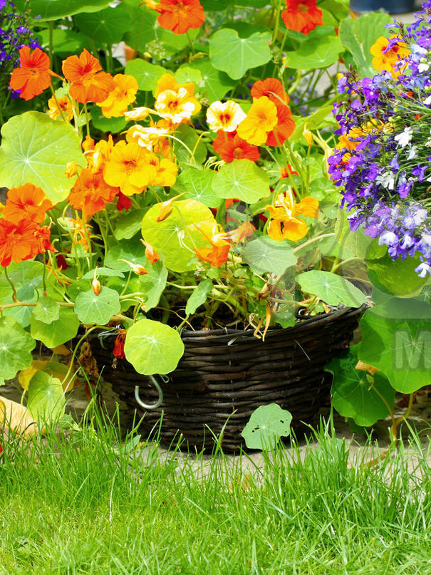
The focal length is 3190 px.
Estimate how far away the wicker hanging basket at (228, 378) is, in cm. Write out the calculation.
Opposite edges: (90, 345), (363, 313)
Actual size ≈ 33.0 cm
Apparent size = √((363 − 90)² + (345 − 313)²) = 275 px
Distance = focal length × actual size ÷ apparent size = 3190 × 33.0 ÷ 275 = 382.8 cm
